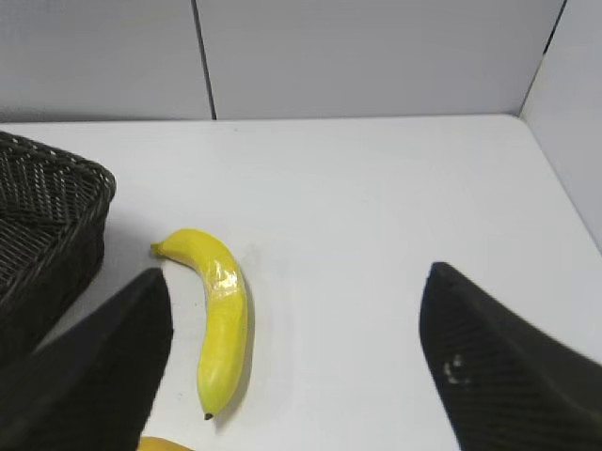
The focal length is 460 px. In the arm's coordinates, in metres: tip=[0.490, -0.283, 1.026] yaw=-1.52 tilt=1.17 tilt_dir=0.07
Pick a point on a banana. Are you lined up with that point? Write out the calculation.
Banana: at (218, 315)
Going straight down, the gripper lands: below the picture
Offset right in the picture: about -0.066 m
Offset up in the picture: about 0.118 m
Picture right, in the arm's axes = (cos(yaw), sin(yaw)) = (cos(-1.52), sin(-1.52)) = (0.051, -0.999)
Picture up, in the arm's axes = (-sin(yaw), cos(yaw)) = (0.999, 0.051)
Move = offset right * picture right + offset up * picture up = -0.066 * (0.051, -0.999) + 0.118 * (0.999, 0.051) = (0.115, 0.072) m
Target = tip + move = (0.490, -0.283) + (0.115, 0.072) = (0.605, -0.211) m
Length of the move = sqrt(0.115^2 + 0.072^2) = 0.136 m
Lined up (within 0.02 m)? 0.136 >= 0.02, so no
